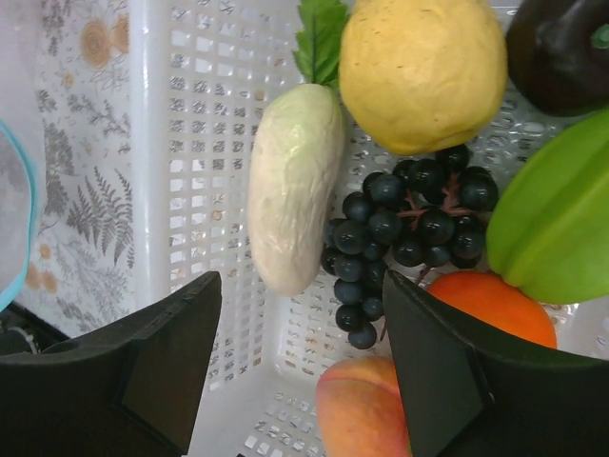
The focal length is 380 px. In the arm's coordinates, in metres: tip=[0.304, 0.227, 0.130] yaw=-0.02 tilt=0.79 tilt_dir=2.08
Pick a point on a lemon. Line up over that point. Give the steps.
Lemon: pixel (423, 67)
Going straight down, the gripper lands at: (352, 248)
Gap right in the image ~ 0.036 m
Gap up in the image ~ 0.083 m
Image right, in the arm's axes = (cos(yaw), sin(yaw)) = (cos(-0.02), sin(-0.02)) = (1.000, -0.020)
Image up, in the arm's axes = (-sin(yaw), cos(yaw)) = (0.020, 1.000)
Move = gap right * image right + gap up * image up = 0.036 * (1.000, -0.020) + 0.083 * (0.020, 1.000) = (0.038, 0.082) m
Goal = tip + move = (0.304, 0.227) + (0.038, 0.082) = (0.342, 0.309) m
Length of the move = sqrt(0.038**2 + 0.082**2) = 0.090 m
Lined up before the move (within 0.02 m)? 0.090 >= 0.02, so no
